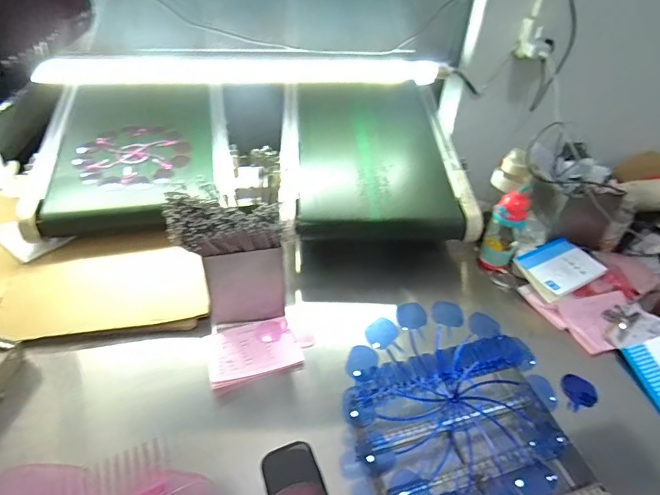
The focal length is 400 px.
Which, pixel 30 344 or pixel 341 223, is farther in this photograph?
pixel 341 223

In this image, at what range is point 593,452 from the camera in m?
1.48

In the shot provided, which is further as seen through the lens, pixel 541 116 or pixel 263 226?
pixel 541 116

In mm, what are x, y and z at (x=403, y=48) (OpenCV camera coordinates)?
(217, -588, 1181)

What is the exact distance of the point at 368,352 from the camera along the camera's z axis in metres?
0.66

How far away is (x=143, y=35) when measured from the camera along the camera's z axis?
5.064 ft

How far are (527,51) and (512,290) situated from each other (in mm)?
576

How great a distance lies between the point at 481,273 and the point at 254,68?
0.99m

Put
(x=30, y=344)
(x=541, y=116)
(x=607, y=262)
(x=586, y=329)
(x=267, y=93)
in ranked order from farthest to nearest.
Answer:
(x=267, y=93), (x=541, y=116), (x=607, y=262), (x=586, y=329), (x=30, y=344)

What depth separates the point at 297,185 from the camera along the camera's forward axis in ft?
3.31

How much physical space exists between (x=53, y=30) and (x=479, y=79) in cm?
143.1

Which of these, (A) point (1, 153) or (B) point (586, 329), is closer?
(B) point (586, 329)

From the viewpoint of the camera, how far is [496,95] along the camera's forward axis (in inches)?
42.48

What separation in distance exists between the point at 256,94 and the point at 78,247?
0.70 meters

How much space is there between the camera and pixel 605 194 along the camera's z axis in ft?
2.99

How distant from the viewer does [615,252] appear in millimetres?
1019

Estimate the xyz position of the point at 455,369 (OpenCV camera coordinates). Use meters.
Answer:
(0.211, 0.205, 0.672)

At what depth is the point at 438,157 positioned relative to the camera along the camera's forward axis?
3.582ft

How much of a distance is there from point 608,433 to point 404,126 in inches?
52.07

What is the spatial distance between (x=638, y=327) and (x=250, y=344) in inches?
32.72

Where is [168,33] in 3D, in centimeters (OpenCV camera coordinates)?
(-63.4, -83.8, 156.6)

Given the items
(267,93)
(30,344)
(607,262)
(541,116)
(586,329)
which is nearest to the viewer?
(30,344)

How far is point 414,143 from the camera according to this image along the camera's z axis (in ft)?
3.64
